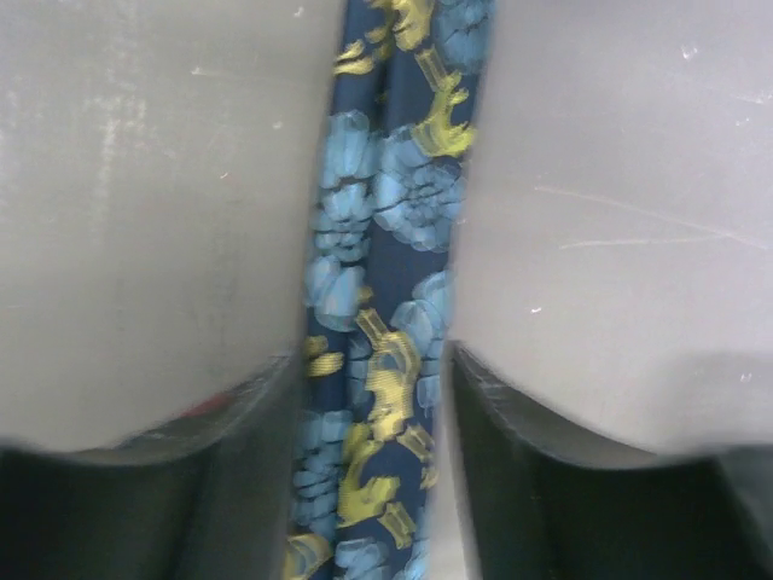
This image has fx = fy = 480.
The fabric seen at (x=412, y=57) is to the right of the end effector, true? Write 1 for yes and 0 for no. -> 1
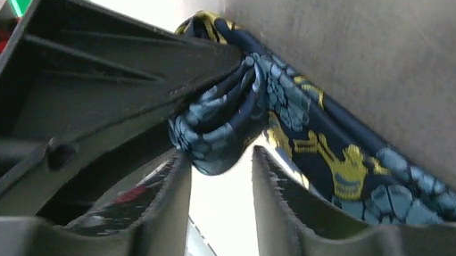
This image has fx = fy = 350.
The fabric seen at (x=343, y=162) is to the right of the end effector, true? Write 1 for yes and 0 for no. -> 1
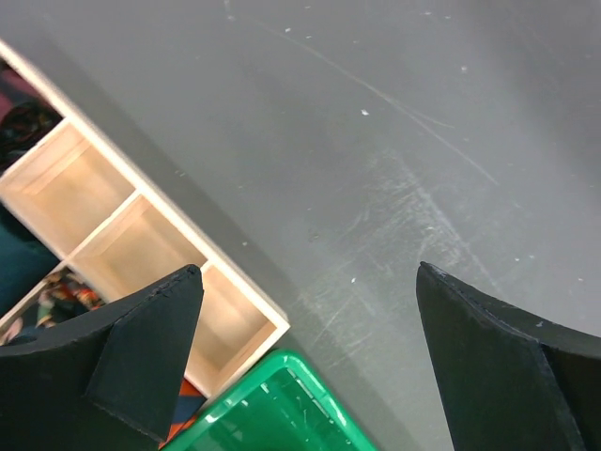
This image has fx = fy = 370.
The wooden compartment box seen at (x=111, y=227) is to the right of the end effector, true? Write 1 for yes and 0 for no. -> 0
